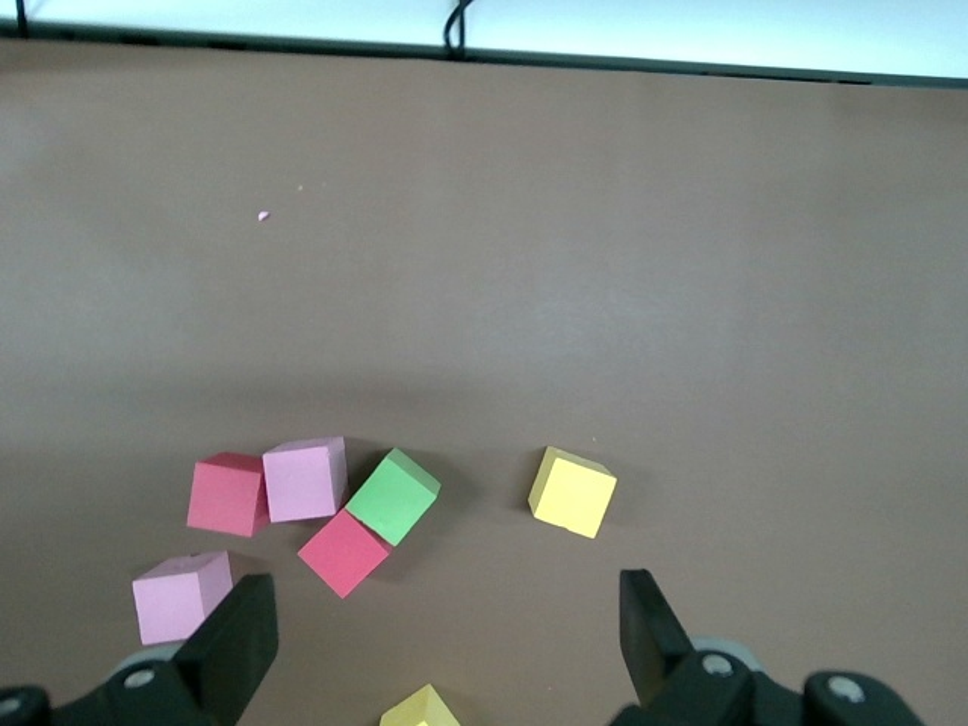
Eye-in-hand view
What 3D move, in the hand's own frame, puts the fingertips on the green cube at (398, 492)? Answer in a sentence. The hand-frame displacement from the fingertips to the green cube at (398, 492) is 6.5 cm to the left, 9.5 cm down and 35.1 cm forward.
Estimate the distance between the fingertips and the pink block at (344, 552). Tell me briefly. Looks like 39.4 cm.
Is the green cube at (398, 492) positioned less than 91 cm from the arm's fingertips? Yes.
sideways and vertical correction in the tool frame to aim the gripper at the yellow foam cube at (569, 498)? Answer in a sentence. Move the gripper 8.6 cm to the right and 9.8 cm down.
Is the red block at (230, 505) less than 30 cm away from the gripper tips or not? No.
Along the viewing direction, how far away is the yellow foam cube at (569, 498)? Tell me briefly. About 51.8 cm from the camera.
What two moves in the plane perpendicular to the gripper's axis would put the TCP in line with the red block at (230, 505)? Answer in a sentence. The alignment correction needed for the red block at (230, 505) in the end effector's frame is 21.7 cm to the left and 10.8 cm down.
